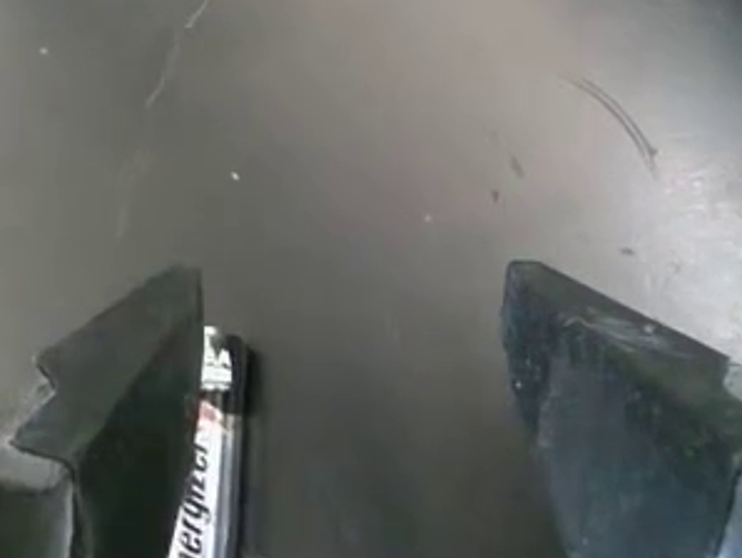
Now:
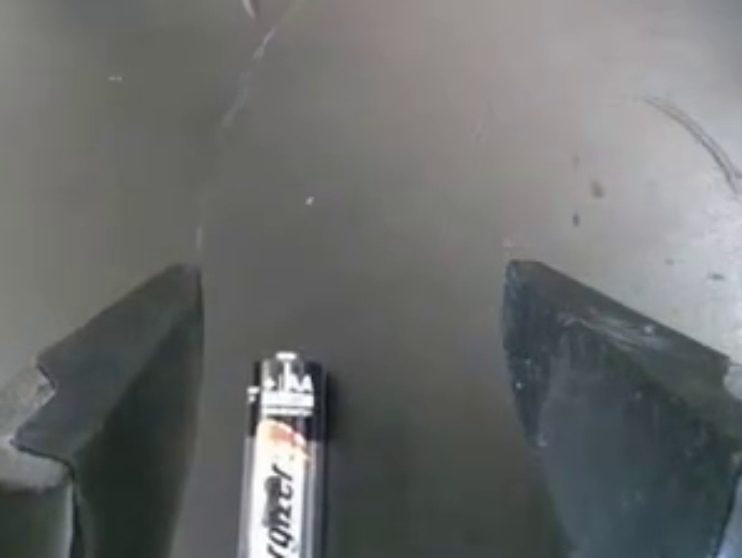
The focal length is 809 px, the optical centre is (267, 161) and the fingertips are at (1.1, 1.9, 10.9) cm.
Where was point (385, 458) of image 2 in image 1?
[309, 432]
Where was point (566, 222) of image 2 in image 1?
[485, 199]
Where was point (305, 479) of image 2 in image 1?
[221, 452]
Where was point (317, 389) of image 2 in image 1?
[236, 363]
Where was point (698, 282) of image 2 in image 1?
[610, 257]
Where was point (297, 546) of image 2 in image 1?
[212, 518]
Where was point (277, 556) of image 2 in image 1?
[190, 527]
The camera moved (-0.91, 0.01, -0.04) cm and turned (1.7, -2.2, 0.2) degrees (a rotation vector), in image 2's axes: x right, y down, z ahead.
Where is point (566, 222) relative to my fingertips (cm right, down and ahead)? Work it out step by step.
Same point in image 1: (485, 199)
Lens distortion: small
With the camera's turn undone = (485, 199) rotated by (-1.7, 2.2, -0.2) degrees = (519, 223)
Shift in x = 519 − 566 = -47 px
Pixels from centre = 519 − 267 = 252 px
Depth = (focal length × move right − pixels from centre × move ahead) / shift = (809 × (-0.91) − 252 × (-0.04)) / (-47) = (-736.19 − (-10.08)) / (-47) = -726.11 / (-47) = 15.4 cm
Right of the camera = (x − centre x) × depth / focal length = (566 − 267) × 15.4 / 809 = 5.7 cm
Down from the camera = (y − centre y) × depth / focal length = (222 − 161) × 15.4 / 809 = 1.2 cm
From the fingertips = (right, down, depth) − fingertips = (5.7, 1.2, 15.4) − (1.1, 1.9, 10.9) = (4.6, -0.7, 4.5) cm
Between the fingers? no
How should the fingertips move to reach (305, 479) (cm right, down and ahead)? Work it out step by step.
Same point in image 1: (221, 452)
Lens distortion: small
With the camera's turn undone = (221, 452) rotated by (-1.7, 2.2, -0.2) degrees = (253, 479)
Shift in x = 253 − 305 = -52 px
Pixels from centre = 253 − 267 = -14 px
Depth = (focal length × move right − pixels from centre × move ahead) / shift = (809 × (-0.91) − (-14) × (-0.04)) / (-52) = (-736.19 − 0.56) / (-52) = -736.75 / (-52) = 14.2 cm
Right of the camera = (x − centre x) × depth / focal length = (305 − 267) × 14.2 / 809 = 0.7 cm
Down from the camera = (y − centre y) × depth / focal length = (479 − 161) × 14.2 / 809 = 5.6 cm
From the fingertips = (right, down, depth) − fingertips = (0.7, 5.6, 14.2) − (1.1, 1.9, 10.9) = (-0.4, 3.7, 3.3) cm
Between the fingers? no
